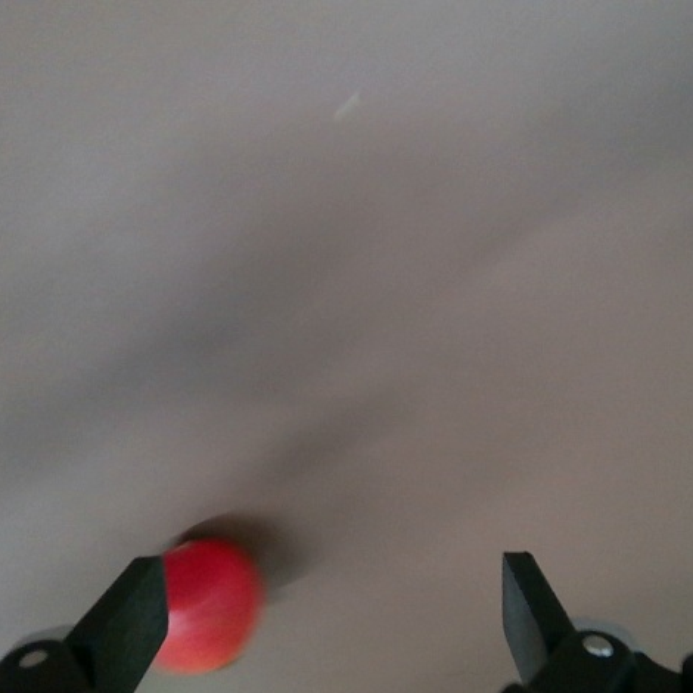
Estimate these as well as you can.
Gripper needs to face the pomegranate at pixel (211, 606). What's the shift across and up/down? (in cm)
=> Left by 8.2 centimeters, then down by 10.6 centimeters.
From the tips of the fingers, how far forward along the approach axis is the pomegranate at pixel (211, 606)? (in cm)
=> 15.9 centimeters.
